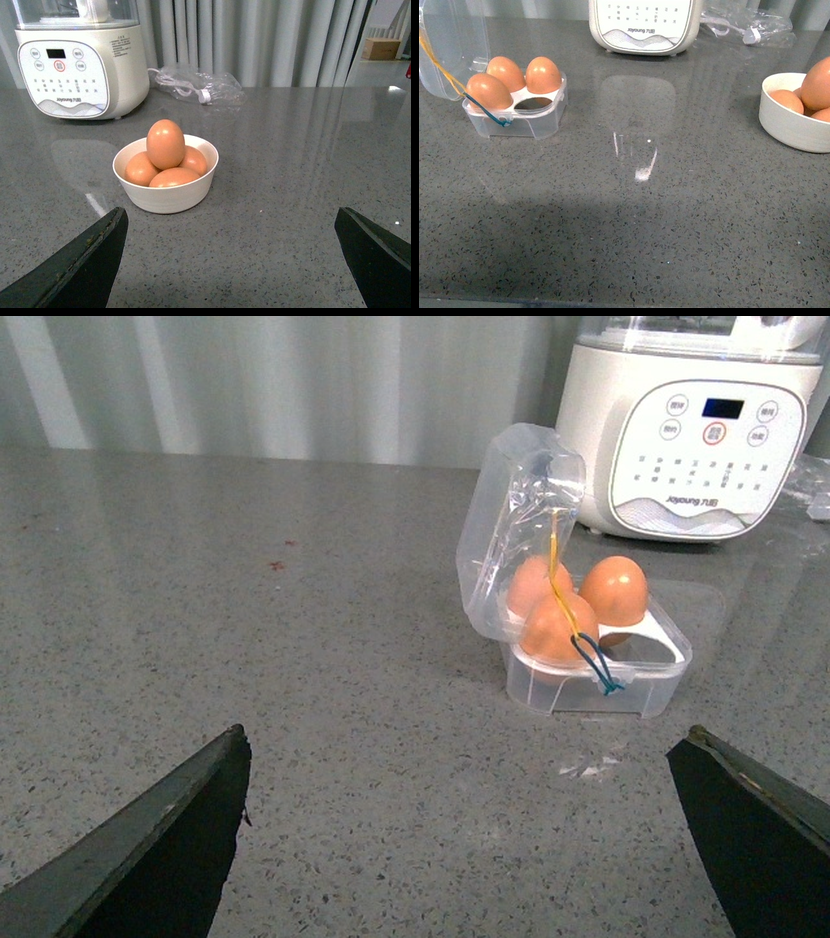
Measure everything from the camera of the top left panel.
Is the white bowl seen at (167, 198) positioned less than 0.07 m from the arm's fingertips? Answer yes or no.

No.

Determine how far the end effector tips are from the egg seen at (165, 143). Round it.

Roughly 7 in.

